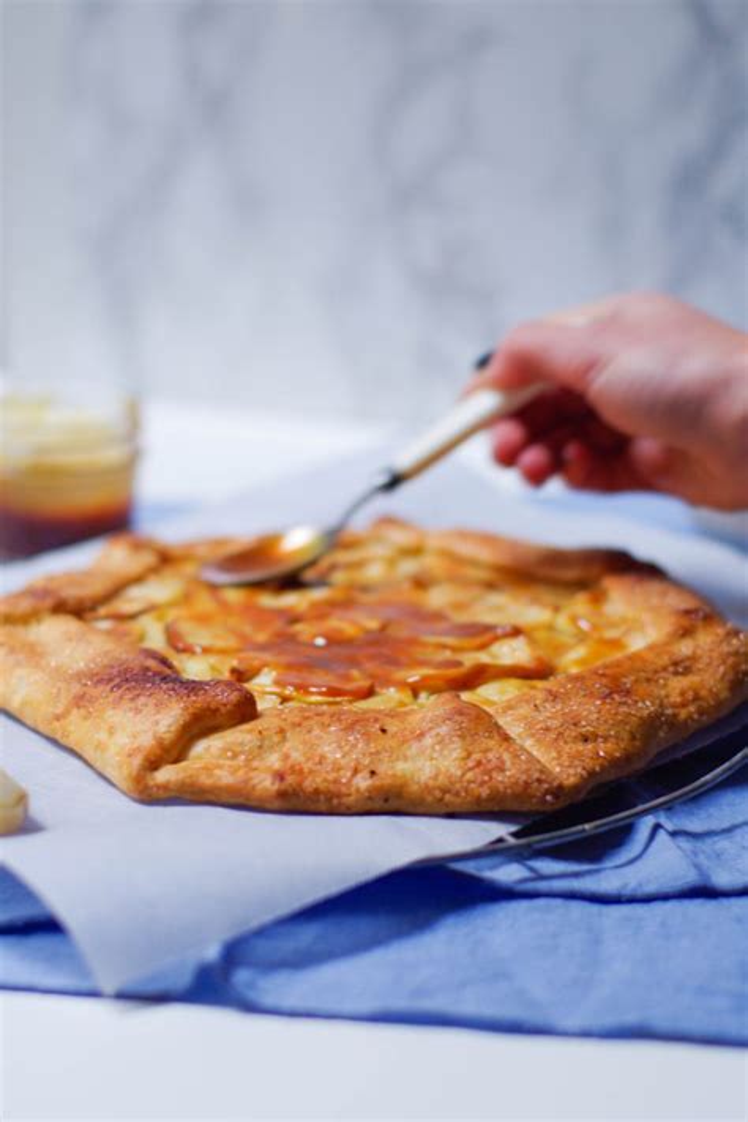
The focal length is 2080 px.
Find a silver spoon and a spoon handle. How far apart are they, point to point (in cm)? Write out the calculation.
Silver spoon: at (390, 478), depth: about 73.0 cm
Spoon handle: at (460, 426), depth: about 73.3 cm
Difference across the image: about 3.1 cm
Depth difference = 73.3 - 73.0 = 0.3 cm
Straight-line distance = sqrt(difference across the image^2 + depth difference^2) = sqrt(3.1^2 + 0.3^2) = 3.1 cm
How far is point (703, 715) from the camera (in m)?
0.60
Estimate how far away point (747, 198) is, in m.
0.95
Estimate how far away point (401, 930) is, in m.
0.53
